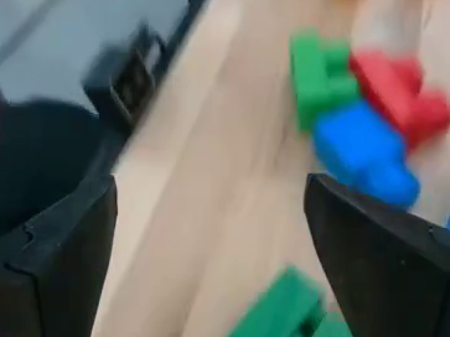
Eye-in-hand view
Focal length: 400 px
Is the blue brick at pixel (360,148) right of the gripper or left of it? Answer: Confirmed: right.
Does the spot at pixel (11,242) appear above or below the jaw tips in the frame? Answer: The spot at pixel (11,242) appears below the jaw tips in the frame.
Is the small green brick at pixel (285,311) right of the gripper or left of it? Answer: Confirmed: right.
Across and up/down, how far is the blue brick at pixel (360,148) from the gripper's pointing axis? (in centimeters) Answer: It's 8.9 cm to the right and 3.1 cm down in the gripper's frame.
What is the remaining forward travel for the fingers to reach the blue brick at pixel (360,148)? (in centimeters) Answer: Approx. 9.7 cm.
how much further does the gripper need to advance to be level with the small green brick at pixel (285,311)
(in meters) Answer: 0.034 m more.
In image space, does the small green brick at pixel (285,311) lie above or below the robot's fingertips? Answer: The small green brick at pixel (285,311) appears below the robot's fingertips in the shot.
